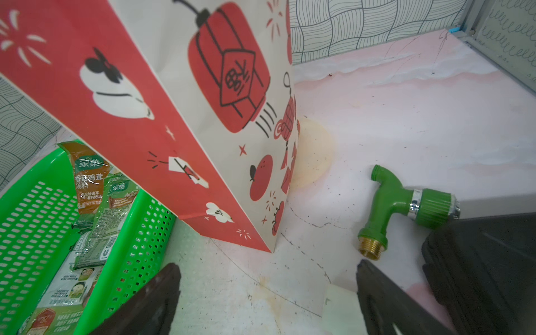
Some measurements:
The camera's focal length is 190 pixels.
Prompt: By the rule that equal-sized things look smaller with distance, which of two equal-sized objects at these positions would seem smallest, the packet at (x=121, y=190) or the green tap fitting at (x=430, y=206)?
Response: the packet

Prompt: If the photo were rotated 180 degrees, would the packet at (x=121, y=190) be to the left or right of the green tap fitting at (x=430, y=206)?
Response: right

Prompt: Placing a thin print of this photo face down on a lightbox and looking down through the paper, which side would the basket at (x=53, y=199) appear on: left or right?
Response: right

